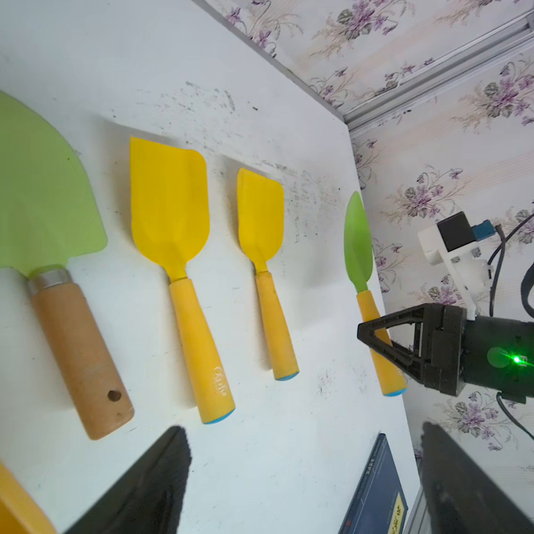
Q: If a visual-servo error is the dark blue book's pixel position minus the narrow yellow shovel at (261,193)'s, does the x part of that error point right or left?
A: right
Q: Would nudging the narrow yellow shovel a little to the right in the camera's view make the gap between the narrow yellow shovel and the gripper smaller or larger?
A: smaller
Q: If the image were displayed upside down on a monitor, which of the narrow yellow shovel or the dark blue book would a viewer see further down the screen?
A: the narrow yellow shovel
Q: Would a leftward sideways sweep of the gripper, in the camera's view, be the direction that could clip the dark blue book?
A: no
